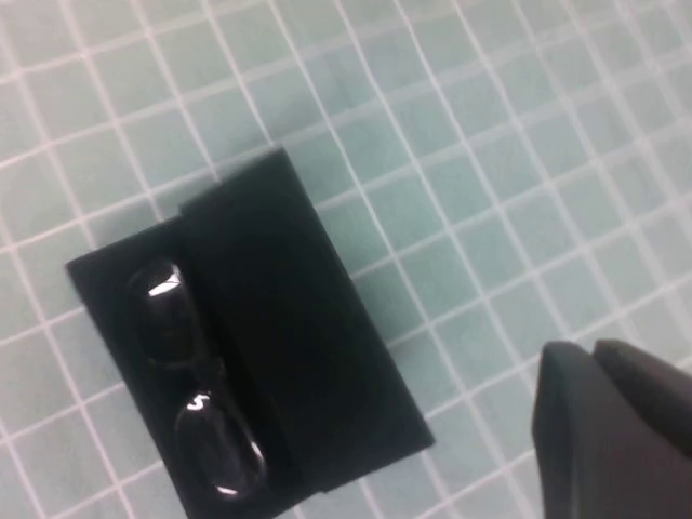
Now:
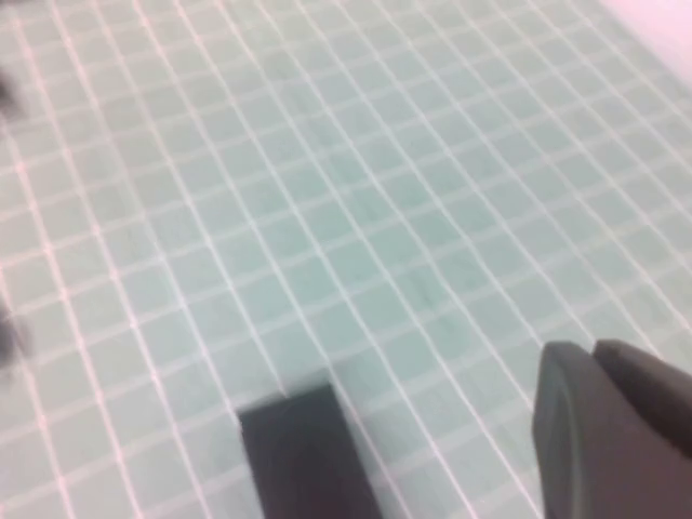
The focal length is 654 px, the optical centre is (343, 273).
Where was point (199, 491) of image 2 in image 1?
[40, 318]
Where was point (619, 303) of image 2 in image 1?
[574, 88]
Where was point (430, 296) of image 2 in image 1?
[342, 73]
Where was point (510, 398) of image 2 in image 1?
[429, 207]
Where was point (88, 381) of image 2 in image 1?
out of view
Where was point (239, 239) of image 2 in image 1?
out of view
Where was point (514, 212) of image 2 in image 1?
out of view
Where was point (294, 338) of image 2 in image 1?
[160, 125]
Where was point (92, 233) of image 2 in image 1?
out of view
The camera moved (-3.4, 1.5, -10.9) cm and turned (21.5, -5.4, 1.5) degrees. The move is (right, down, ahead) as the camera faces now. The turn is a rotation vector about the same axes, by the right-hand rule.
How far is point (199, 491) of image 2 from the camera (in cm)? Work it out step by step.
In image 1: (40, 318)
Lens distortion: small
Corrected for the turn = (40, 318) rotated by (-21.5, 5.4, -1.5) degrees = (90, 585)
Shift in x = 90 − 199 = -109 px
Pixels from centre = 90 − 343 = -253 px
Depth = (focal length × move right − pixels from centre × move ahead) ÷ shift = (654 × (-3.4) − (-253) × (-10.9)) ÷ (-109) = (-2223.6 − 2757.7) ÷ (-109) = -4981.3 ÷ (-109) = 45.7 cm
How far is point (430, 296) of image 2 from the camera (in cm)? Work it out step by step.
In image 1: (342, 73)
Lens distortion: small
Corrected for the turn = (342, 73) rotated by (-21.5, 5.4, -1.5) degrees = (401, 324)
Shift in x = 401 − 430 = -29 px
Pixels from centre = 401 − 343 = 58 px
Depth = (focal length × move right − pixels from centre × move ahead) ÷ shift = (654 × (-3.4) − 58 × (-10.9)) ÷ (-29) = (-2223.6 − (-632.2)) ÷ (-29) = -1591.4 ÷ (-29) = 54.9 cm
